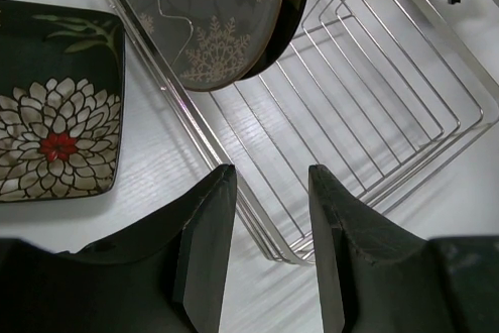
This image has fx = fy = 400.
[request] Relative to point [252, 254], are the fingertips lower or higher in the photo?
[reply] Higher.
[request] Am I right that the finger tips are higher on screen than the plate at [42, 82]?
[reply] No.
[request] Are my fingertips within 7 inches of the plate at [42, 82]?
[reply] No.
